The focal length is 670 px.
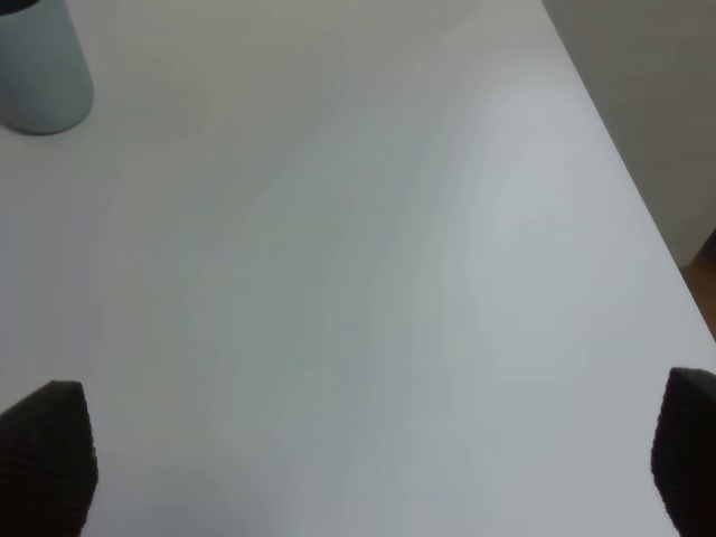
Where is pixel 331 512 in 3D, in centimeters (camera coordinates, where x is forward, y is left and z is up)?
(31.1, 1.1, -11.0)

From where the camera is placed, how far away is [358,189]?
0.447 metres

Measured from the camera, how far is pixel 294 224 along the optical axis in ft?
1.396

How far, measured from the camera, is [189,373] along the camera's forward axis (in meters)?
0.355

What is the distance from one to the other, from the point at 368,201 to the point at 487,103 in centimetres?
14.1

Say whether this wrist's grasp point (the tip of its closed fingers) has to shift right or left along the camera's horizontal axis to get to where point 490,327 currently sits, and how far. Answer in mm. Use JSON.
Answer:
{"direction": "right", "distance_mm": 71}

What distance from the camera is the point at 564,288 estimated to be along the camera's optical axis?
1.303ft

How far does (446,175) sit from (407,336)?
13.6cm

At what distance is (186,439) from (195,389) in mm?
27

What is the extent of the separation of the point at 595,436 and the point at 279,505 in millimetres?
159

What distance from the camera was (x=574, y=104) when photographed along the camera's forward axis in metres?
0.512

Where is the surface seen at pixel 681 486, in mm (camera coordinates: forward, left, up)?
(114, -55, -36)

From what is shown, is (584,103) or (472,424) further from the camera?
(584,103)

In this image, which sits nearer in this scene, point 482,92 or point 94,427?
point 94,427

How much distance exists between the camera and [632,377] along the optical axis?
14.18 inches

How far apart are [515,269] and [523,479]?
13.1 centimetres

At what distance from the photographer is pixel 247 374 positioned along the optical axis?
0.356m

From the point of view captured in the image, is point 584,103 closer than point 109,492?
No

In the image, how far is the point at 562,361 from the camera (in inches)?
14.37

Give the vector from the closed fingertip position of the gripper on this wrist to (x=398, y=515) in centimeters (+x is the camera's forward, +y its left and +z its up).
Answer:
(19.1, -1.5, -8.0)

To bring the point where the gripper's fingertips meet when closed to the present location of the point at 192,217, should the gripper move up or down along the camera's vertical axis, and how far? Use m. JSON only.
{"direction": "up", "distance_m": 0.066}

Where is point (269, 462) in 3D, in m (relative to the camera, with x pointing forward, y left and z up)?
(0.325, 0.042, -0.091)

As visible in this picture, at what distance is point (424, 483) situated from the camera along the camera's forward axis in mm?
320

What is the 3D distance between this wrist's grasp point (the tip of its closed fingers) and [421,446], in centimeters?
22.1

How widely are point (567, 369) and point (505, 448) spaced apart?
0.197 ft
